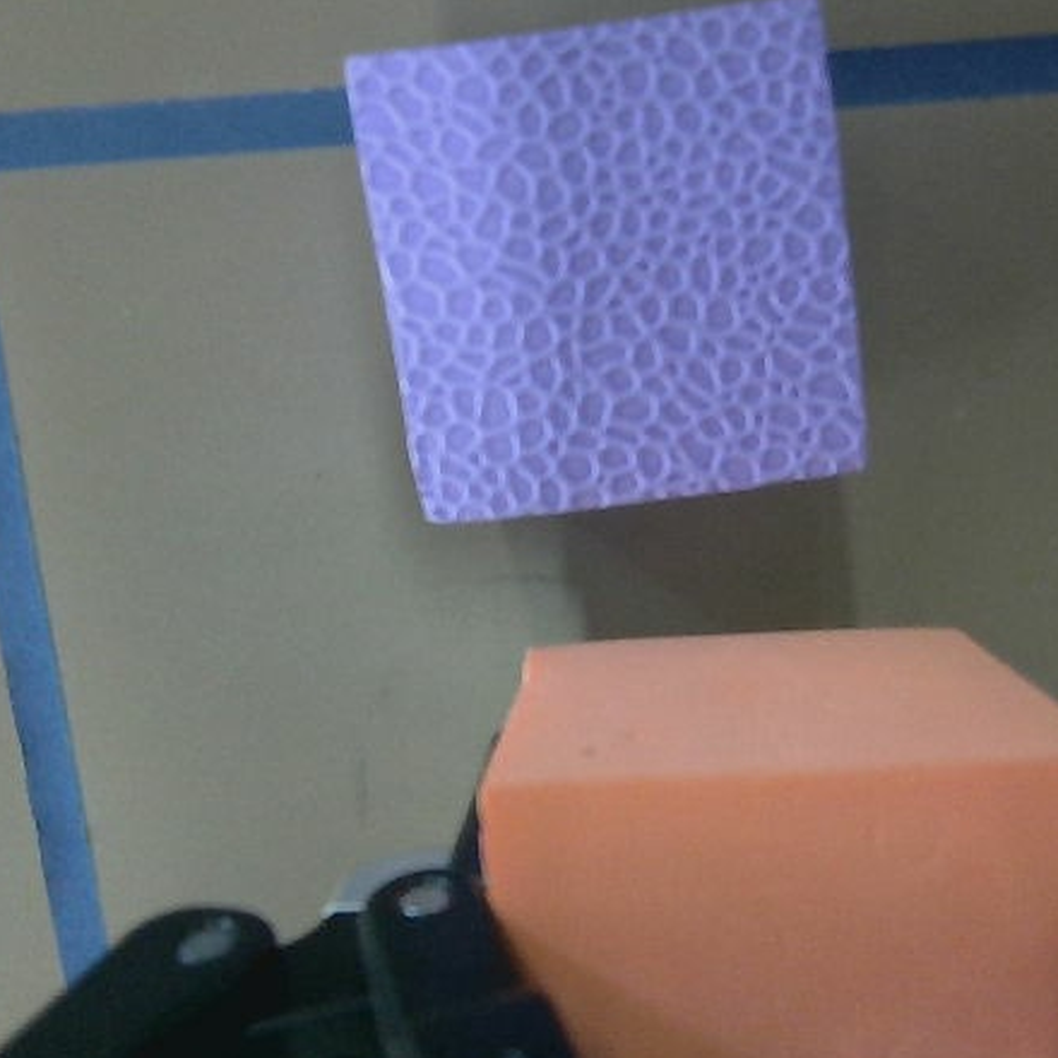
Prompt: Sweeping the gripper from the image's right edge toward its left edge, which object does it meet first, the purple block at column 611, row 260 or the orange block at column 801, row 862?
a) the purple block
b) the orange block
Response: b

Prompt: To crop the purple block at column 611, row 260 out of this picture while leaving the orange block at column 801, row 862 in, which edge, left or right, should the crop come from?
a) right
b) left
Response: b

